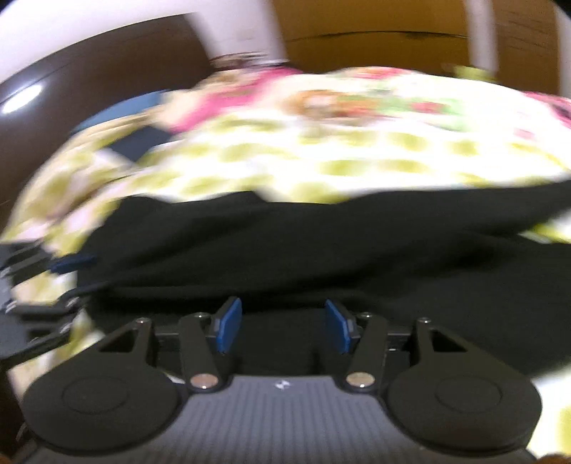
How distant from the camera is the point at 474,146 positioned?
1.202 feet

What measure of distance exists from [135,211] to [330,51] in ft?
6.923

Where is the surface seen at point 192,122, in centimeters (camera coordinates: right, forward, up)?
(-29.4, 78.9, 39.2)

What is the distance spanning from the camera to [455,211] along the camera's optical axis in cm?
25.2

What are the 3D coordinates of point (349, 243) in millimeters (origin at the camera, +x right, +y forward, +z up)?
(68, 259, -3)

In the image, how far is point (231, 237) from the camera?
0.947ft

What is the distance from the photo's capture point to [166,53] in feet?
3.226

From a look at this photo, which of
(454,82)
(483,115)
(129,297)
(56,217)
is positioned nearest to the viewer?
(129,297)

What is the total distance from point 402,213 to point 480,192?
13.5cm

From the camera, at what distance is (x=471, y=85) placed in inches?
24.06

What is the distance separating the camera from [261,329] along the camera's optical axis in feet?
0.718

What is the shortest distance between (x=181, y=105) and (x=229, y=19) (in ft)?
4.039

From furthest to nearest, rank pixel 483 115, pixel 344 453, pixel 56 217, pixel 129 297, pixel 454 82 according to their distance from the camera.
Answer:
pixel 454 82 → pixel 56 217 → pixel 483 115 → pixel 129 297 → pixel 344 453

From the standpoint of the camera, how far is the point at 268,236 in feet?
0.921

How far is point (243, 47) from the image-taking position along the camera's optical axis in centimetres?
160.6

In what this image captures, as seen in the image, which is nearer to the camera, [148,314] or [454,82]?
[148,314]

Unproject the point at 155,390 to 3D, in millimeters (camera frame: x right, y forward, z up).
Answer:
(-28, 47, -33)

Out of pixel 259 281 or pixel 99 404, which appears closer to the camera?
pixel 99 404

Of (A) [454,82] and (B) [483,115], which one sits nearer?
(B) [483,115]

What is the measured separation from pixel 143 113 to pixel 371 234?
2.809 feet

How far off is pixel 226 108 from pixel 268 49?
1.628m

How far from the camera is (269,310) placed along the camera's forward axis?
235 millimetres

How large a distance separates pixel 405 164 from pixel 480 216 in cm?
15.9
